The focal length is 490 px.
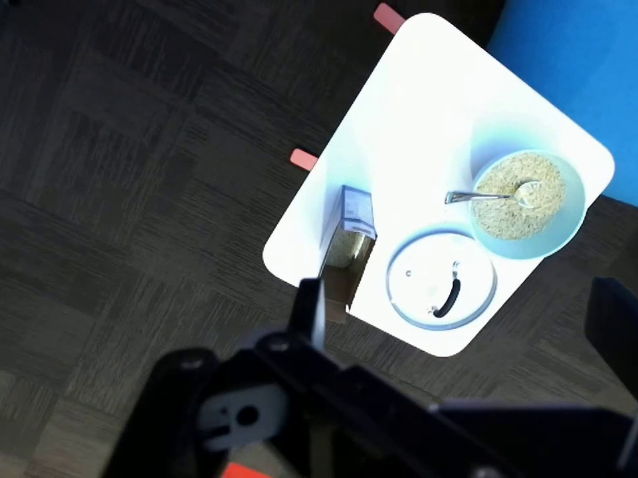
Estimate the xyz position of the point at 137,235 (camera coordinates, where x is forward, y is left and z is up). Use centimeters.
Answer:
(139.9, 49.7, 1.0)

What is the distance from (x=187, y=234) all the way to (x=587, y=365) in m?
1.328

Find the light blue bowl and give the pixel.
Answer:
(560, 232)

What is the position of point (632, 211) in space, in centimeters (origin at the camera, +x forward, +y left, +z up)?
(132.2, -89.5, 7.9)

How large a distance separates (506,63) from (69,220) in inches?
46.48

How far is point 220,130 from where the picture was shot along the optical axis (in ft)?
4.146

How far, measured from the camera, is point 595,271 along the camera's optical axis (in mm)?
1402

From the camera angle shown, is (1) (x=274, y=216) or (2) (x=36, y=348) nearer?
(1) (x=274, y=216)

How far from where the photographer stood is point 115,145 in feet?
4.257

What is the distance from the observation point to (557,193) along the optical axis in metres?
0.602

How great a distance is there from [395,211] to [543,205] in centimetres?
19.8

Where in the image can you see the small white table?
(423, 99)

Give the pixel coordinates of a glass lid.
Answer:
(417, 279)

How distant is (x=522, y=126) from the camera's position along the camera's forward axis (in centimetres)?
62.5

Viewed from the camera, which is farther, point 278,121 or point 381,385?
point 278,121

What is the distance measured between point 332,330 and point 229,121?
68.8 centimetres

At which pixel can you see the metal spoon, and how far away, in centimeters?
(483,196), 61.8 centimeters

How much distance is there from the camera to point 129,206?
1.365m

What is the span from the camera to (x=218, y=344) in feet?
5.047

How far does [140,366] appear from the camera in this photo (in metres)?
1.586

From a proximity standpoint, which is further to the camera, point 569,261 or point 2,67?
point 569,261
